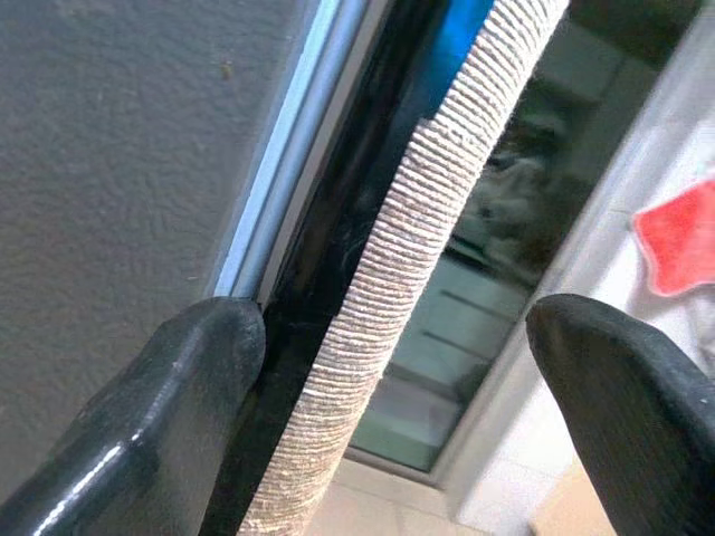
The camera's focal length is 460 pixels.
Question: How far back from the lens is the surface at column 83, row 67?
(1) 43 mm (2) 91 mm
Answer: 2

Question: Compute the depth of the surface at column 99, row 332 in camera coordinates.
(1) 226 mm (2) 48 mm (3) 22 mm (4) 104 mm
Answer: 4

Question: Estimate the distance between the camera and the surface at column 411, row 227.
(1) 22 mm (2) 45 mm (3) 91 mm
Answer: 3

Question: Tell me the distance between the surface at column 99, row 332 and the surface at column 339, row 329.
(1) 18 mm (2) 32 mm (3) 98 mm (4) 56 mm
Answer: 4

Question: Report the depth value at the surface at column 91, row 182.
(1) 44 mm (2) 95 mm
Answer: 2

